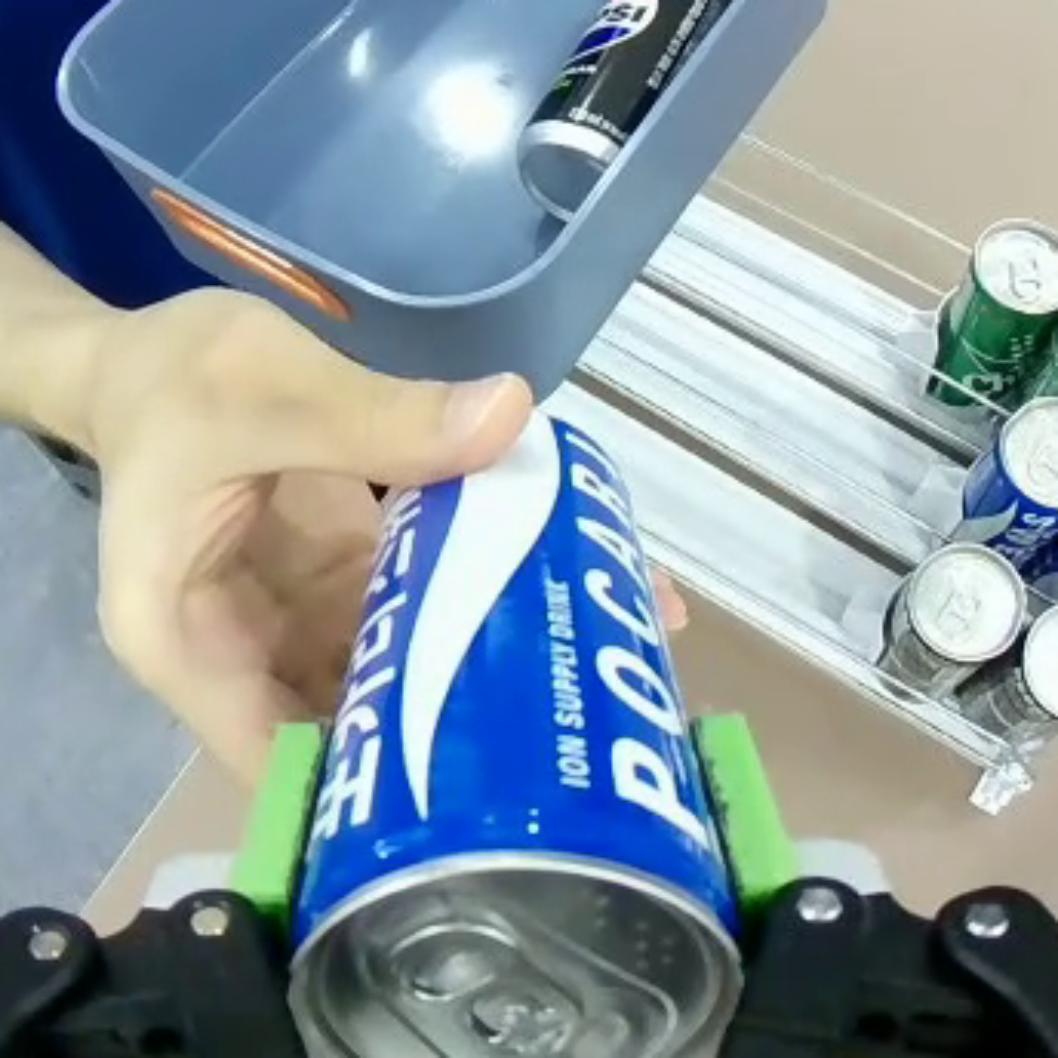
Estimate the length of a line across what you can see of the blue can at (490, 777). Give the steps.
Real size: about 4.3 cm
Endpoints: (319, 792), (696, 761)
Size in pixels = sqrt((696 - 319)^2 + (792 - 761)^2) = 378 px
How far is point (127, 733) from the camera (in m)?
1.50
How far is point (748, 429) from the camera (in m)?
0.61
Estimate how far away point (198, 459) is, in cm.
21.0
